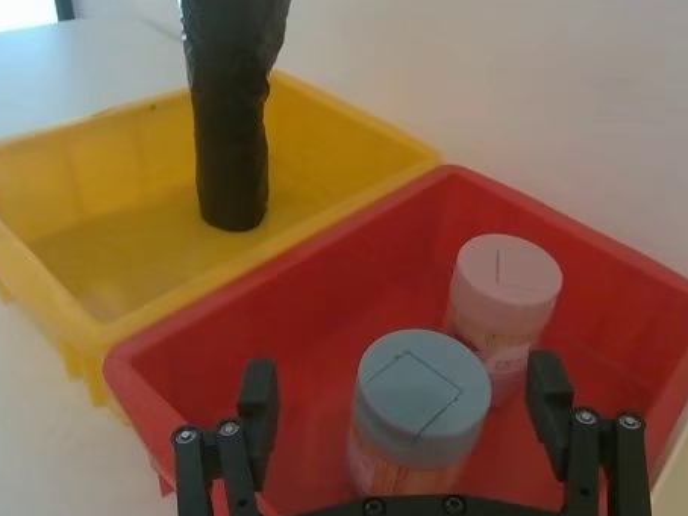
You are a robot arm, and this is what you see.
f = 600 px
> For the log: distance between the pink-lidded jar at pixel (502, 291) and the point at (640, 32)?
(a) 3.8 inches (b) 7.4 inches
b
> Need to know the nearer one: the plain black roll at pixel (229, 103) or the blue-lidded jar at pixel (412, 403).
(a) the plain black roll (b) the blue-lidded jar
b
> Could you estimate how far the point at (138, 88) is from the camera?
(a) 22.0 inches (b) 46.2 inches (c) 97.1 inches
a
